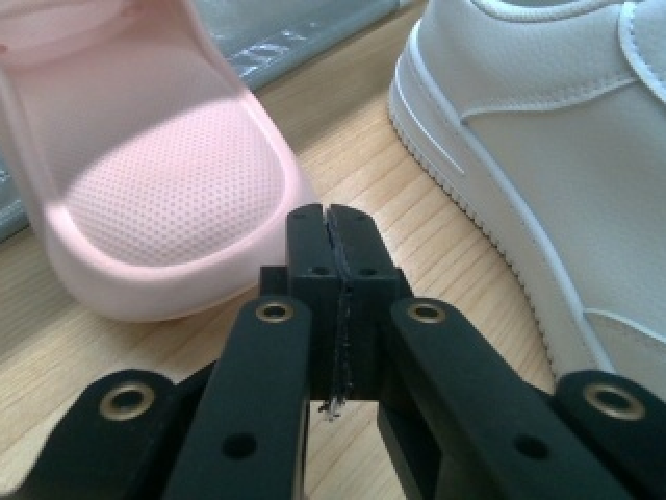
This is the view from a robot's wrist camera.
(1) Give me the range from the camera to point (146, 119). [inches] Reply in plain English.
Solution: Depth: 5.8 inches.
(2) Give me the range from the camera to point (200, 59). [inches] Reply in plain English.
Solution: Depth: 6.9 inches.
(3) Give me the range from the camera to the slipper at (169, 188). [inches] Reply in plain English.
Solution: Depth: 5.2 inches.
(4) Give me the range from the camera to point (431, 215). [inches] Reply in plain English.
Solution: Depth: 7.8 inches.
